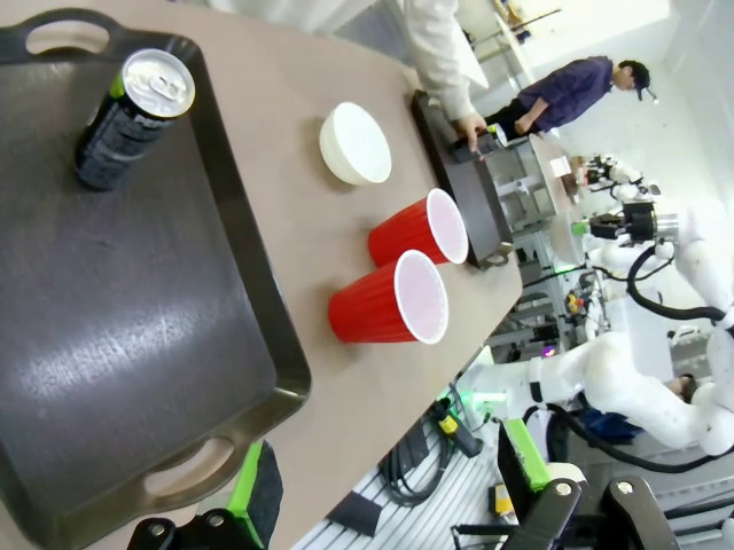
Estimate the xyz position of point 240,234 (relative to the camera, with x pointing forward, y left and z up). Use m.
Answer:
(0.386, 0.112, 0.048)

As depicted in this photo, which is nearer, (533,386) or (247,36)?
(247,36)

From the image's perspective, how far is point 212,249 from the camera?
1.237 ft

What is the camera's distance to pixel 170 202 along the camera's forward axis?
34.5 cm

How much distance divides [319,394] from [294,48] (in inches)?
18.72

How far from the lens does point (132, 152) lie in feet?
0.816

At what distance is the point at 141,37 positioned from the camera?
0.310 m

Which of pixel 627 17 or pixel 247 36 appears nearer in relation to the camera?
pixel 247 36

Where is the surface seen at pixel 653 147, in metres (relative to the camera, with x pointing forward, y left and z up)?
(3.920, -3.547, 1.644)

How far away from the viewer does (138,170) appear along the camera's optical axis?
322mm

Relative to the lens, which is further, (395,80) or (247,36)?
(395,80)

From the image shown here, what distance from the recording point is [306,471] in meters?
0.399

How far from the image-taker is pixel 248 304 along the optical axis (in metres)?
0.397

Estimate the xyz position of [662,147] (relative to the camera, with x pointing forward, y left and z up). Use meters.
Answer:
(3.862, -3.661, 1.645)

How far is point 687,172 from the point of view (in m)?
3.764

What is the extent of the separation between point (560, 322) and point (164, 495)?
3670mm

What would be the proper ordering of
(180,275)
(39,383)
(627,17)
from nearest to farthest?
(39,383)
(180,275)
(627,17)

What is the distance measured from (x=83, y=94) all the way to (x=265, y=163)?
21.8cm

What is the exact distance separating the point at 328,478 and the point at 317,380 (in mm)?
109

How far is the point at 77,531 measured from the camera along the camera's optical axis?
20.4cm

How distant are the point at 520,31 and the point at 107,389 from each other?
4582 millimetres

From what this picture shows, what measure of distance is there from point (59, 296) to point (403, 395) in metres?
0.444

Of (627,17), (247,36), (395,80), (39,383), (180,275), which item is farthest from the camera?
(627,17)
